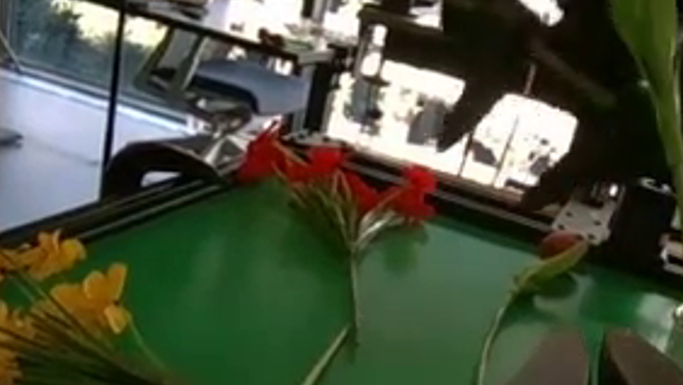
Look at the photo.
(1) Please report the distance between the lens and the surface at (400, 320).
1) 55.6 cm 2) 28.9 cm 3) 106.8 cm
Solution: 1) 55.6 cm
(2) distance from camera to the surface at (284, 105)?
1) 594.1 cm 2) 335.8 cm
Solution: 2) 335.8 cm
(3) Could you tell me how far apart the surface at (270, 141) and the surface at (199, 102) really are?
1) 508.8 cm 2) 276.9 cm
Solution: 2) 276.9 cm
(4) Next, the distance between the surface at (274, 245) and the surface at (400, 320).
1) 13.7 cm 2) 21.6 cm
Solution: 1) 13.7 cm
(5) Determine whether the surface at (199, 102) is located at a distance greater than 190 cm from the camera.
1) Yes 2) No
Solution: 1) Yes
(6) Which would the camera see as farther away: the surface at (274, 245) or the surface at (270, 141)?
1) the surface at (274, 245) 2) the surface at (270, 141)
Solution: 2) the surface at (270, 141)
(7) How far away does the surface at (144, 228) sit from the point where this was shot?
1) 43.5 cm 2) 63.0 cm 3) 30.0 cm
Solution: 2) 63.0 cm
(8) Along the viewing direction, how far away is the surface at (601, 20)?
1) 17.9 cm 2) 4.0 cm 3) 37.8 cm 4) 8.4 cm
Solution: 3) 37.8 cm
